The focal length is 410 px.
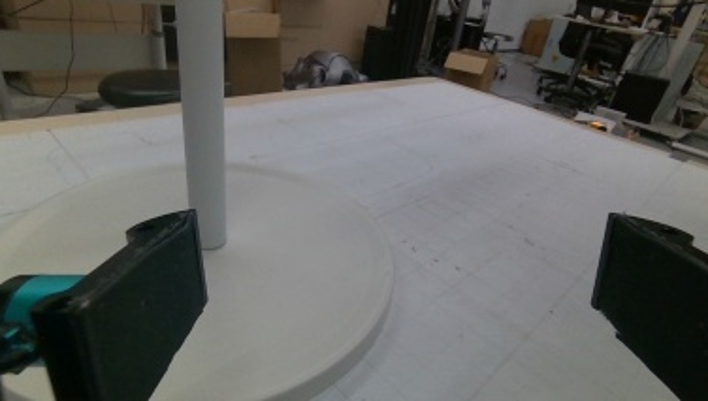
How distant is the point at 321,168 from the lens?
1.236ft

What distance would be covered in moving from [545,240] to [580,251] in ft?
0.088

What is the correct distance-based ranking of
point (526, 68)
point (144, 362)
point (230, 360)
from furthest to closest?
point (526, 68), point (230, 360), point (144, 362)

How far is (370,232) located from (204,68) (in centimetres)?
14.0

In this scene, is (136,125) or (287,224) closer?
(287,224)

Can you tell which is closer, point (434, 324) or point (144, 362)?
point (144, 362)

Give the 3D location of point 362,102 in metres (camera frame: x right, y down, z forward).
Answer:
(0.013, -0.146, 0.612)

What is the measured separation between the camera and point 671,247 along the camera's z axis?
0.074m

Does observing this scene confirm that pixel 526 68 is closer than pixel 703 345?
No

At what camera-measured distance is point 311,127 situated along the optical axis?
1.565 ft

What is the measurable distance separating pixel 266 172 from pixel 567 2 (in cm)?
463.7

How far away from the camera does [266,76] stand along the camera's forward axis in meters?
2.489

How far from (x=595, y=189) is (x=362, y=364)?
14.57 inches

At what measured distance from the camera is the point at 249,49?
2373 mm

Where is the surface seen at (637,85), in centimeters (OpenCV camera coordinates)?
(196.3, -79.5, 279.6)

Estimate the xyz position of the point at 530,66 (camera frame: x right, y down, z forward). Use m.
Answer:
(1.836, -1.393, 4.240)

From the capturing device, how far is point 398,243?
0.929ft

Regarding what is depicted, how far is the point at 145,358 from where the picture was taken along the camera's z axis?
0.069m

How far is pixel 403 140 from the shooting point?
487 mm

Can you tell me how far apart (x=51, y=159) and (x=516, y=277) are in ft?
1.164

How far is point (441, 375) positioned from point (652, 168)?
0.512 meters

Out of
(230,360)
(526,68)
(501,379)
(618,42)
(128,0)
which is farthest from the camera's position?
(526,68)

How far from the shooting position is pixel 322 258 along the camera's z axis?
235 millimetres
